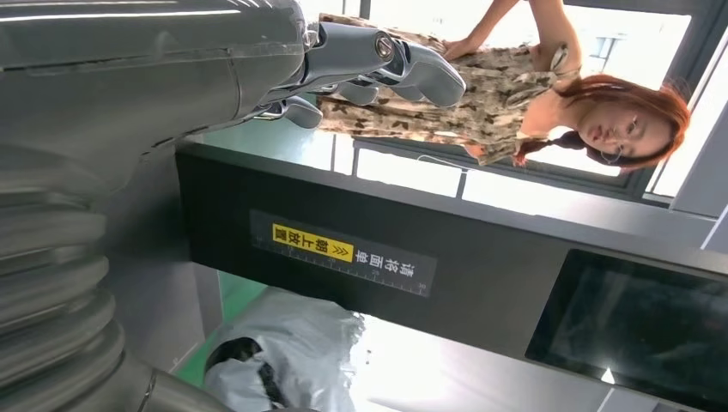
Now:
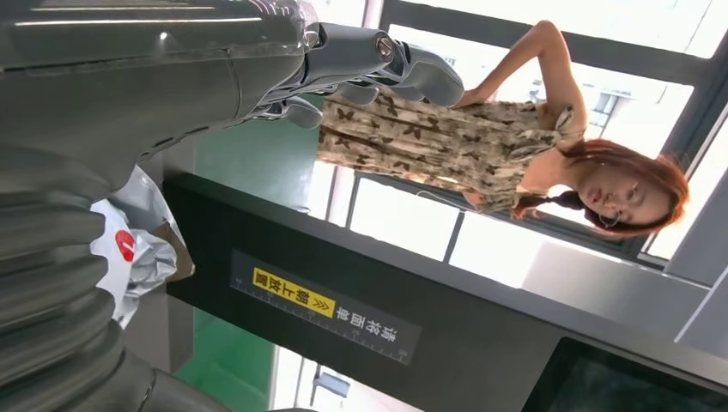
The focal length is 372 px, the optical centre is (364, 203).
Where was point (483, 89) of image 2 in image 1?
[474, 38]
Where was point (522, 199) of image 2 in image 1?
[523, 145]
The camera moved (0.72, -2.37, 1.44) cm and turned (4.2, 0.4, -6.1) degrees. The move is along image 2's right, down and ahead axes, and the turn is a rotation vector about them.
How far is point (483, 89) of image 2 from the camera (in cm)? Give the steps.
Match in image 1: (474, 38)
Lens distortion: small
Corrected for the turn = (474, 38) rotated by (-4.2, -0.4, 6.1) degrees = (483, 82)
Disparity in y = 82 - 89 = -7 px, too small to triangulate
Depth by eye ≈ 85.5 cm
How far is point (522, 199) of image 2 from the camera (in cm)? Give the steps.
Match in image 1: (523, 145)
Lens distortion: small
Corrected for the turn = (523, 145) rotated by (-4.2, -0.4, 6.1) degrees = (523, 190)
Disparity in y = 190 - 199 = -9 px, too small to triangulate
Depth by eye ≈ 88.5 cm
